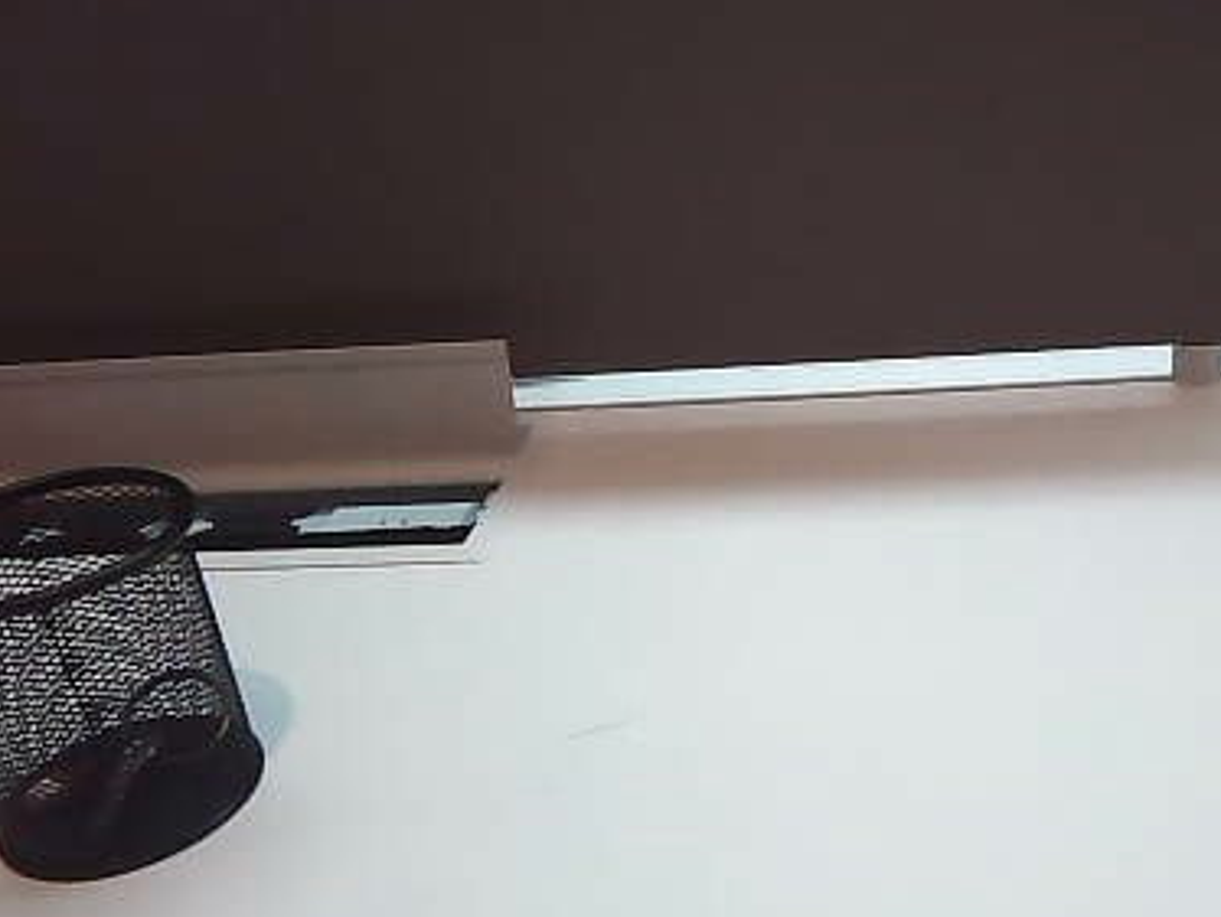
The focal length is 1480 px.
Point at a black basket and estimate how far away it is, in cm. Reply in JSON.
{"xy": [53, 605], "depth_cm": 41.4}
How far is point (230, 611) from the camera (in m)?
0.598
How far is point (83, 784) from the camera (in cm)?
44.6
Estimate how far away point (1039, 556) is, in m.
0.573
